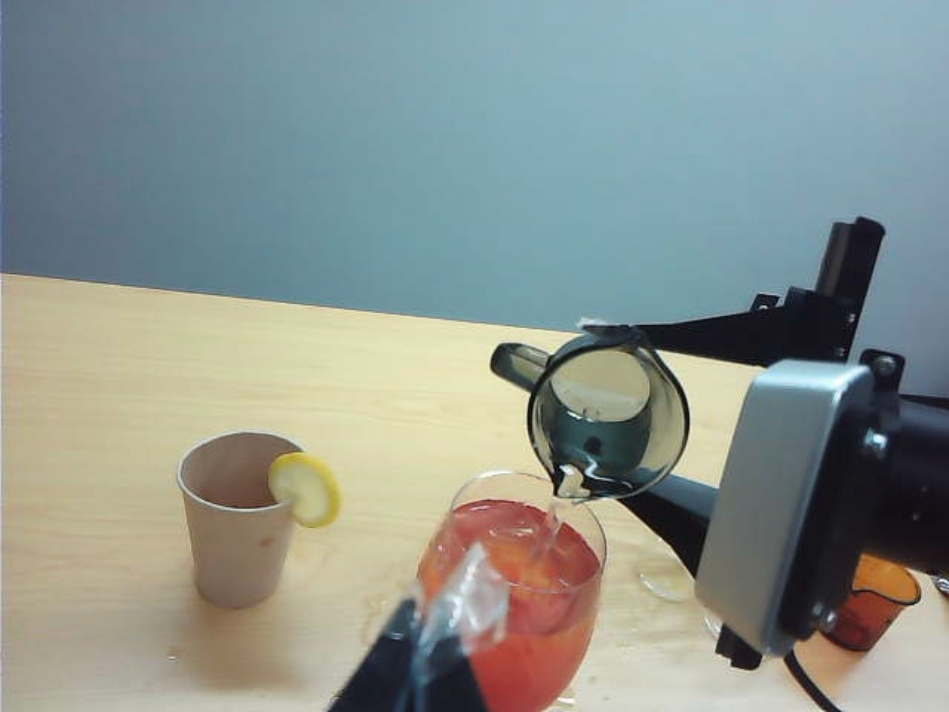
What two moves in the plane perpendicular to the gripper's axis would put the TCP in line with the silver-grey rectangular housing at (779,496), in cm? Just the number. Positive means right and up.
(7.8, -2.8)
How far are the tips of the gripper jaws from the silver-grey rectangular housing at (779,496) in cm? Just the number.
10.4
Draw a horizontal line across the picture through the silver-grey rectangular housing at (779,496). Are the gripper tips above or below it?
below
